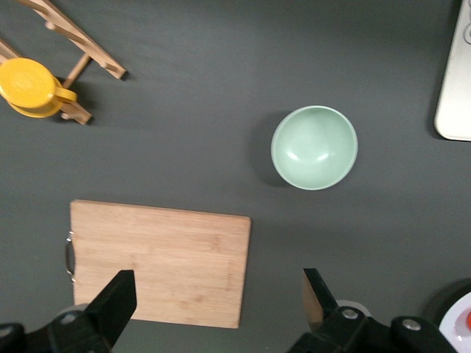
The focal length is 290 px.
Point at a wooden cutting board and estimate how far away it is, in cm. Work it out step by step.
Position in the image: (185, 255)
Edge pixels: (75, 256), (245, 273)
Size in pixels = √((245 - 75)² + (273 - 256)²) = 171 px
Physical size ≈ 32.8 cm
Depth = focal length × physical size / size in pixels = 290 × 32.8 / 171 = 55.6 cm
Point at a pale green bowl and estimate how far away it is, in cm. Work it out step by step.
Position in the image: (314, 143)
Edge pixels: (271, 148), (357, 148)
Size in pixels = 357 - 271 = 86 px
Physical size ≈ 13.7 cm
Depth = focal length × physical size / size in pixels = 290 × 13.7 / 86 = 46.2 cm
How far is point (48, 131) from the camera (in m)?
0.502
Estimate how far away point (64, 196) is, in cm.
53.0
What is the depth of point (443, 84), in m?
0.476
